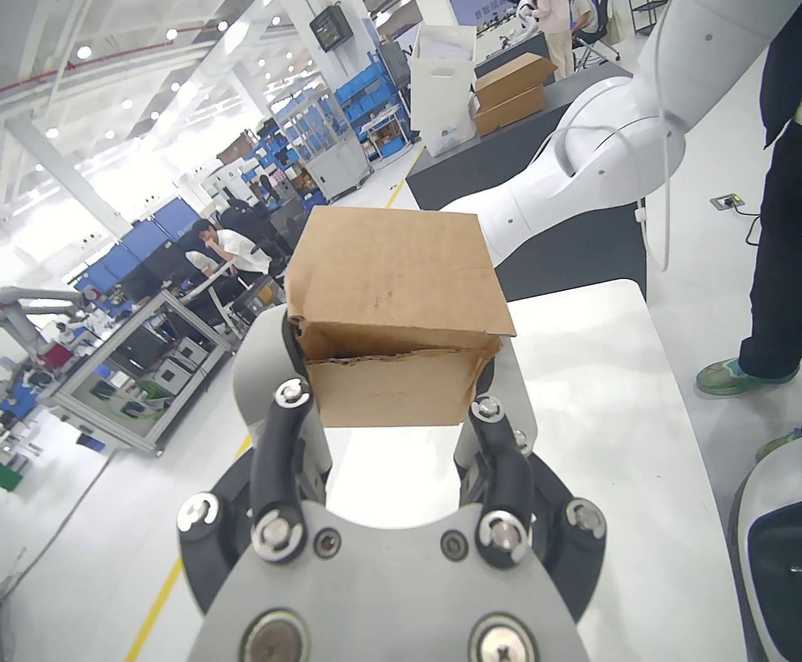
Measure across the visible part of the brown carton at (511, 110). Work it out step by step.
True size ≈ 21.1 cm
Endpoints: (476, 125), (542, 97)
Size in pixels = √((542 − 476)² + (125 − 97)²) = 72 px
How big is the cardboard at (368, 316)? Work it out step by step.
True size ≈ 7.4 cm
Endpoints: (288, 316), (509, 316)
Size in pixels = 509 − 288 = 221 px
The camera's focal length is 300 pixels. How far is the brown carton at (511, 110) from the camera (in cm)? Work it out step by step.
Depth = focal length × true size ÷ size in pixels = 300 × 21.1 ÷ 72 = 87.9 cm
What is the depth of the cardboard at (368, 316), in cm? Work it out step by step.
Depth = focal length × true size ÷ size in pixels = 300 × 7.4 ÷ 221 = 10.0 cm
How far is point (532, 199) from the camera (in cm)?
36.0
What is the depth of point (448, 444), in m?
0.553
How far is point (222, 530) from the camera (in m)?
0.065
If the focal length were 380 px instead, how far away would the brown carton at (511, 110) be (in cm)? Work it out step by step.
Depth = focal length × true size ÷ size in pixels = 380 × 21.1 ÷ 72 = 111.4 cm
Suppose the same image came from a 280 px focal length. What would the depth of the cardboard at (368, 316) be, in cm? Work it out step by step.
Depth = focal length × true size ÷ size in pixels = 280 × 7.4 ÷ 221 = 9.4 cm
